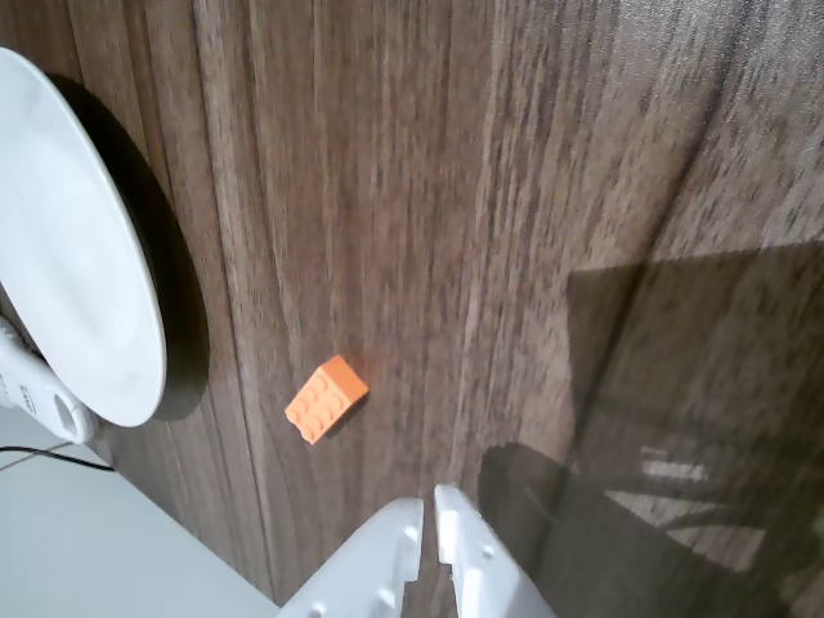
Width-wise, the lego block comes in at 18 mm.
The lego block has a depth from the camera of 158 mm.
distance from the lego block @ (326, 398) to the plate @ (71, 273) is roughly 201 mm
